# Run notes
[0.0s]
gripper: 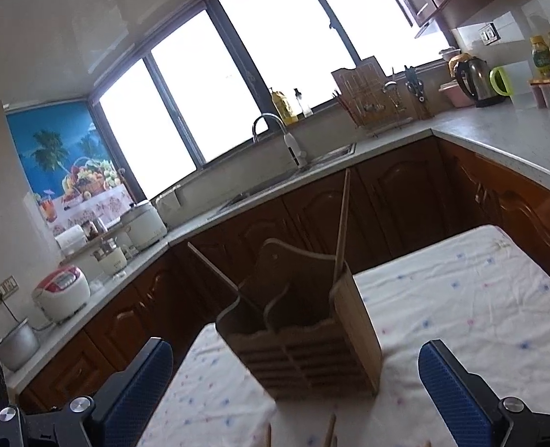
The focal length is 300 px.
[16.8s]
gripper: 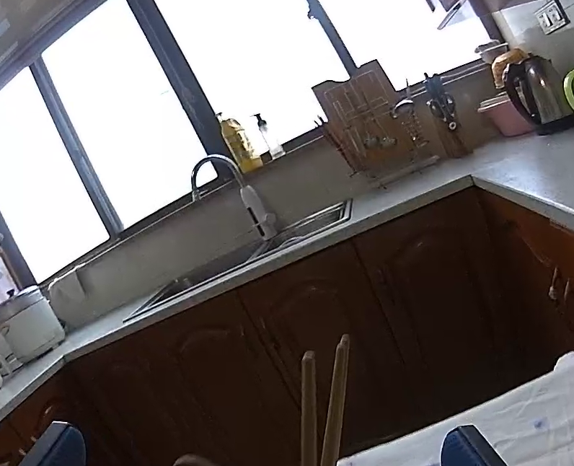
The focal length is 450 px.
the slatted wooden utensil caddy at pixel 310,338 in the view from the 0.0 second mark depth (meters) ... 0.27
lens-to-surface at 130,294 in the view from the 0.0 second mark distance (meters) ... 1.27
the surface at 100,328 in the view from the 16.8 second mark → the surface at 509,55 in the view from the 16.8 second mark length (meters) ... 1.77
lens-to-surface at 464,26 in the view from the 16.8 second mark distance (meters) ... 1.63
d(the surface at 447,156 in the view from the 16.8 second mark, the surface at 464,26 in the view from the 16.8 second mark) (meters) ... 0.68
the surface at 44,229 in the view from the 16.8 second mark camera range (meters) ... 2.12
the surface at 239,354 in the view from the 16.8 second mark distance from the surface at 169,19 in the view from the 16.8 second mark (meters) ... 1.51
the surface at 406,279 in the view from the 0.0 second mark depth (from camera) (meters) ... 0.44
